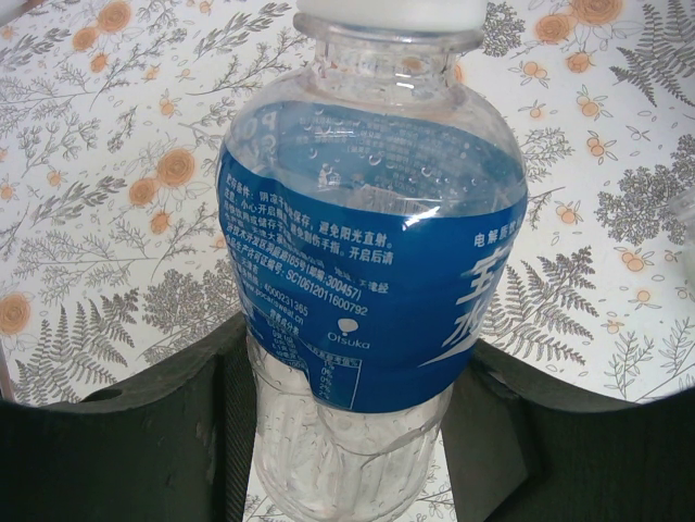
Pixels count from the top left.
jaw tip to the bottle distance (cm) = 7.7
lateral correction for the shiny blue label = right
